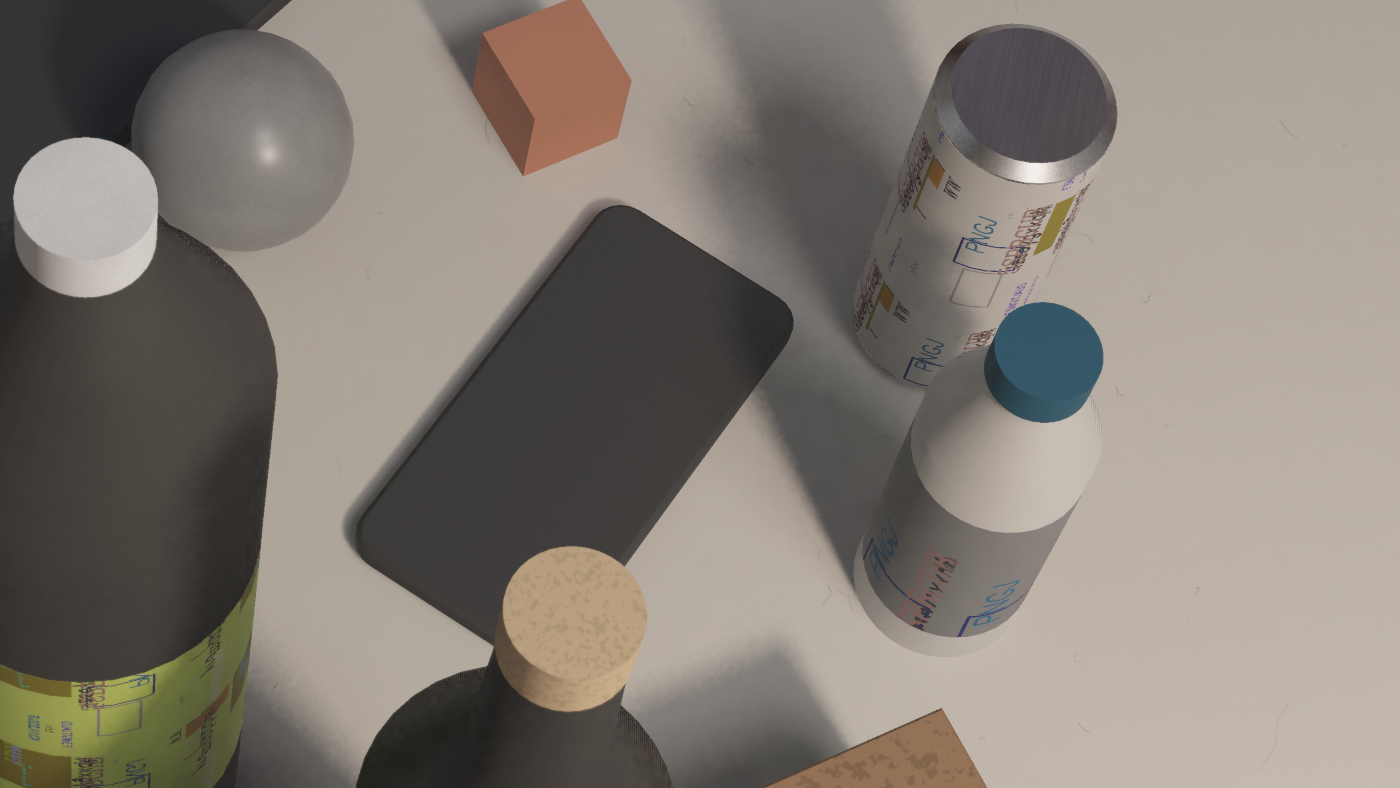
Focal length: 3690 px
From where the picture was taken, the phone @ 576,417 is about 1113 millimeters away.
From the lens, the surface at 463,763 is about 815 millimeters away.
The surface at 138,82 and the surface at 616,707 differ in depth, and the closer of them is the surface at 616,707.
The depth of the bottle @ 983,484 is 1011 millimeters.
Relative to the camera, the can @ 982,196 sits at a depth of 1042 millimeters.
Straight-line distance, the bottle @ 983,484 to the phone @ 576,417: 155 millimeters.
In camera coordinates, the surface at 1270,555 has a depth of 1136 millimeters.
